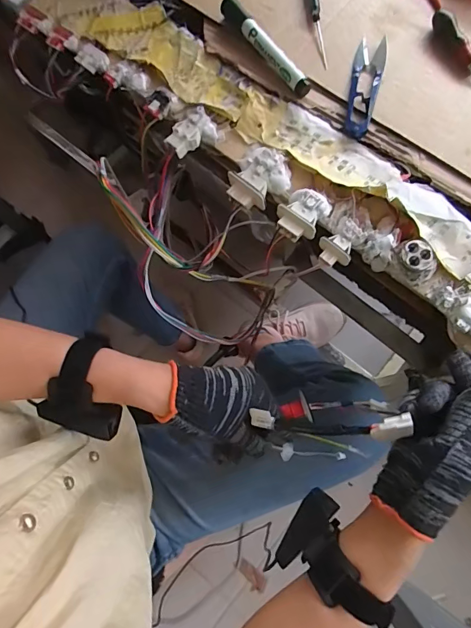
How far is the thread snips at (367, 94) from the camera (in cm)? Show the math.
Endpoints: (379, 41), (361, 139)
Actual size ≈ 9.9 cm
Size in pixels = √((379 - 361)² + (139 - 41)²) = 100 px
Focal length ≈ 400 px
Depth = focal length · actual size / size in pixels = 400 · 9.9 / 100 = 39.6 cm
